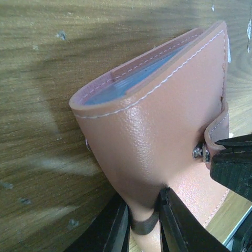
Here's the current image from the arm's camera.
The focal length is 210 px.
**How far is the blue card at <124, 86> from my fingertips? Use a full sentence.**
Right now, the blue card at <124, 86> is 56 mm from the gripper tips.

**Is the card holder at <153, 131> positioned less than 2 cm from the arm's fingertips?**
No.

